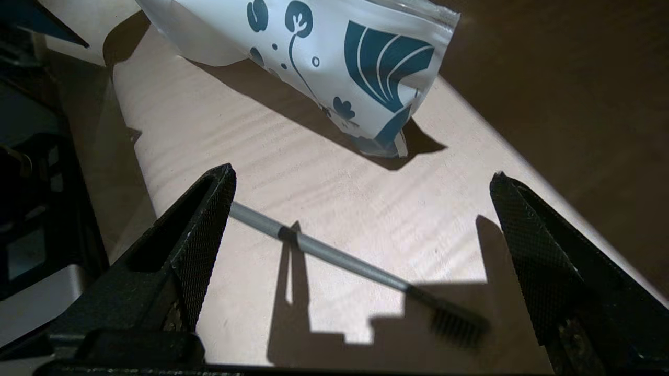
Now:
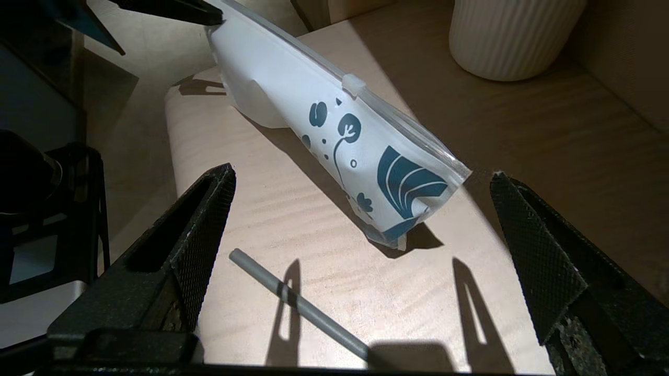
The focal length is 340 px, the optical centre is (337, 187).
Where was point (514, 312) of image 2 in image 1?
hidden
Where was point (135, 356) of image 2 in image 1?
on the gripper
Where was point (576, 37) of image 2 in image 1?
out of view
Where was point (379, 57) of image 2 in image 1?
out of view
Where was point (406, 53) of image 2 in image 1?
out of view
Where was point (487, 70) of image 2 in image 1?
out of view
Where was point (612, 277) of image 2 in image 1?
on the gripper
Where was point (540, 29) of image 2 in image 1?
out of view
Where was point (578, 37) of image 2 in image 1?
out of view
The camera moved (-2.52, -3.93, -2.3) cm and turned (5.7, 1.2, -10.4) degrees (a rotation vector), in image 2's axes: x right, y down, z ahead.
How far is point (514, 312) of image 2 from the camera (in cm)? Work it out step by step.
Match in image 1: hidden, so can't triangulate
Estimated depth ≈ 19.6 cm
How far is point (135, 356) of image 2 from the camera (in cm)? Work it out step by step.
Match in image 1: it moves with the camera, so can't triangulate
Estimated depth ≈ 5.5 cm
